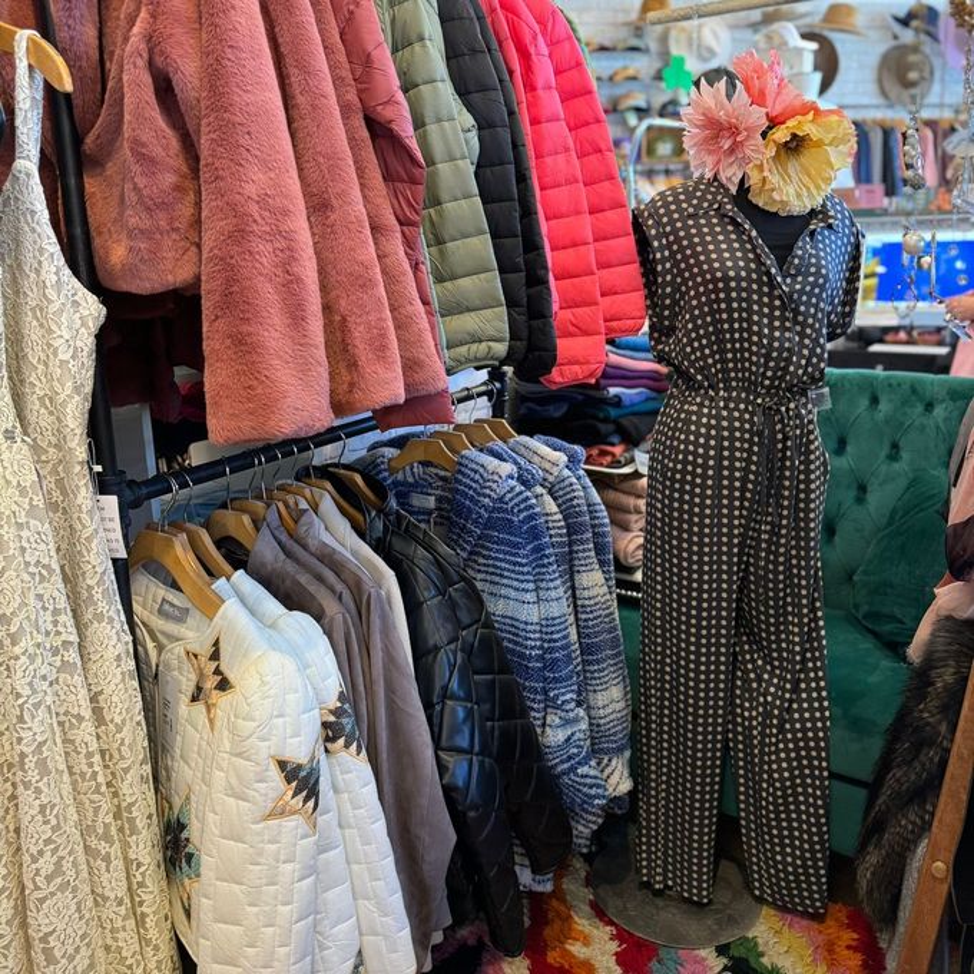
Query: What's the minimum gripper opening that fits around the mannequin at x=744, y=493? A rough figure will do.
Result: around 0.3 meters
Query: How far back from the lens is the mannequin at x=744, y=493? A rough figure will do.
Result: around 2.7 meters
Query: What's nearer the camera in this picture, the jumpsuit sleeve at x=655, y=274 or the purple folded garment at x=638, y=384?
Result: the jumpsuit sleeve
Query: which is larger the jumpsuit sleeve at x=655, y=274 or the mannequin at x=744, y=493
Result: the mannequin
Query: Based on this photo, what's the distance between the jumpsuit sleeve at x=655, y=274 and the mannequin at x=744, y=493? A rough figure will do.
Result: around 0.5 meters
